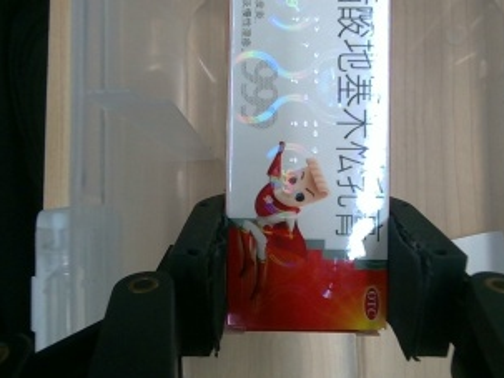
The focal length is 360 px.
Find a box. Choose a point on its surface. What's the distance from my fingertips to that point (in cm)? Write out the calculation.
Where the fingertips would meet: pixel (297, 220), depth ~ 11.2 cm
Box: pixel (310, 47), depth ~ 8.9 cm
Forward = object depth - fingertip depth = 8.9 - 11.2 = -2.3 cm
Right of the fingertips ~ 0.1 cm
Down from the fingertips ~ -4.4 cm
Total distance = sqrt(forward**2 + right**2 + down**2) = sqrt((-2.3)**2 + 0.1**2 + (-4.4)**2) = 5.0 cm
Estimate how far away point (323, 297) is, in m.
0.088
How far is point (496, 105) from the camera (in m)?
0.195
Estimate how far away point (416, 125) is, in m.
0.194
